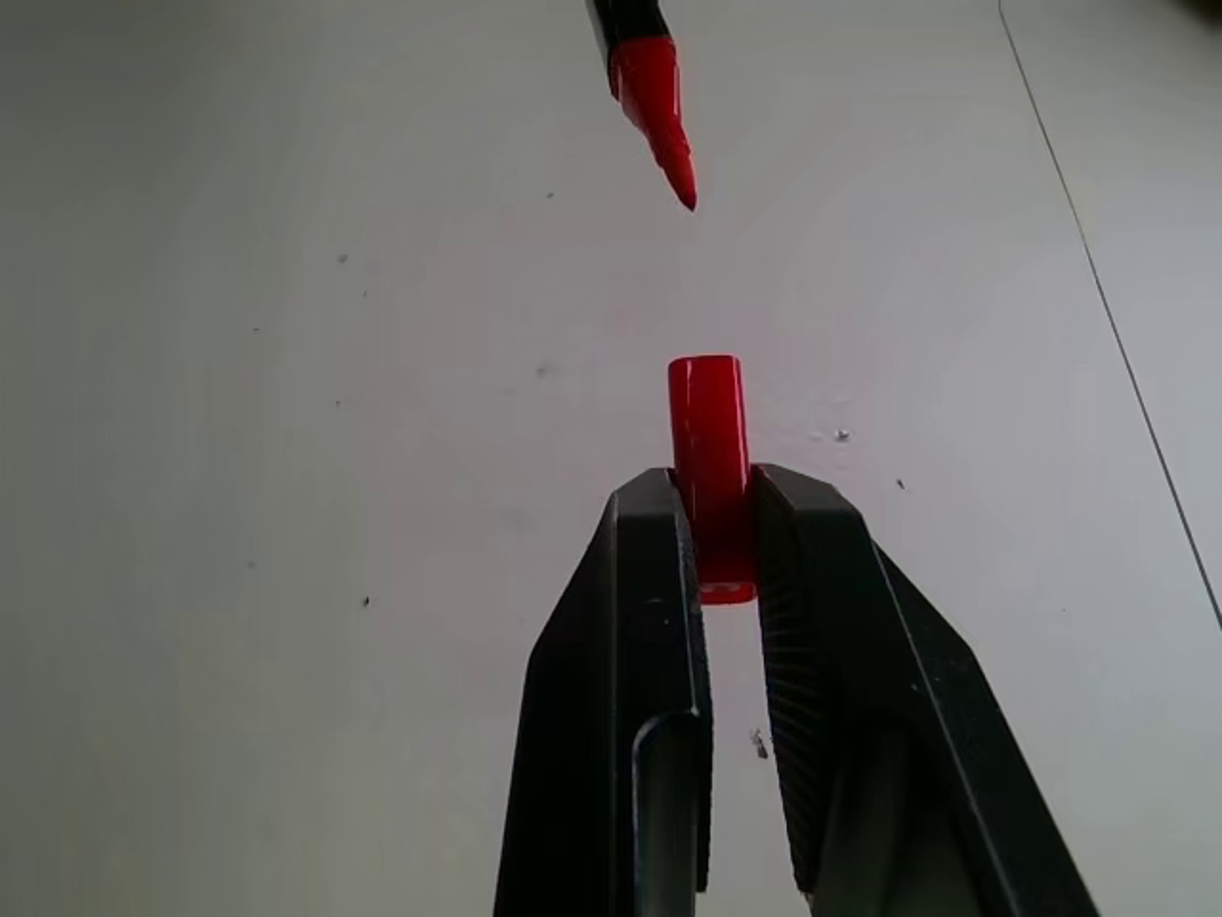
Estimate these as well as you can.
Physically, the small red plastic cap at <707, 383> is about 1.3 in in length.
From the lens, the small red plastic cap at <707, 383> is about 4.1 in away.
